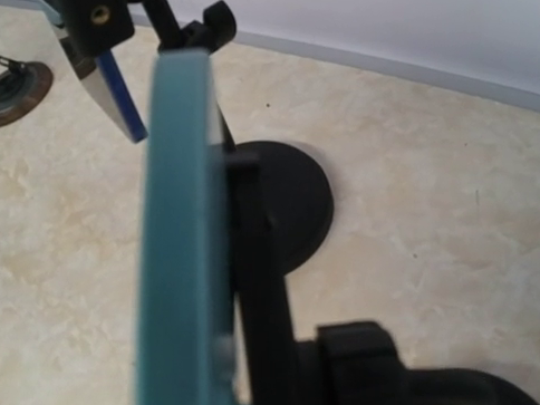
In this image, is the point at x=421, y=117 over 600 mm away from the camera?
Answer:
No.
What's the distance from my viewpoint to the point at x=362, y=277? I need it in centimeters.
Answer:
Approx. 34.2 cm.
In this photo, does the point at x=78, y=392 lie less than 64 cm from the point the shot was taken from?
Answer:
Yes.
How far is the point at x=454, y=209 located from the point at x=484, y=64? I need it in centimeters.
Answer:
Approx. 14.1 cm.
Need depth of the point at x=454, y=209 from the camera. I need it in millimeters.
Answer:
Approx. 356 mm.
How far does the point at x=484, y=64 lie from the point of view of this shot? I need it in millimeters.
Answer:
Approx. 425 mm.
